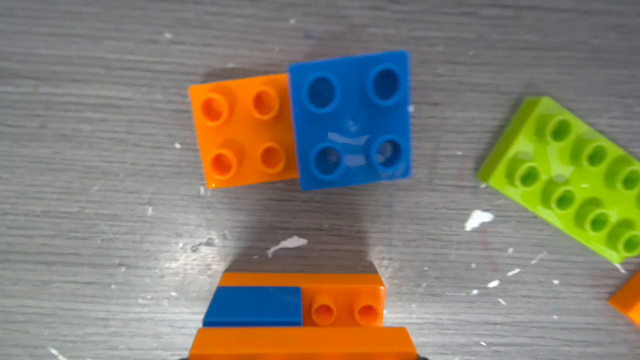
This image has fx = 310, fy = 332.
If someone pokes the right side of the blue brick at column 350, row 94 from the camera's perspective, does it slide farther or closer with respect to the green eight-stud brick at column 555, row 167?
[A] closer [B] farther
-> B
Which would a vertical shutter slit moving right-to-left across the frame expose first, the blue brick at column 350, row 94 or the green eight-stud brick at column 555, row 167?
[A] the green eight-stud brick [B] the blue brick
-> A
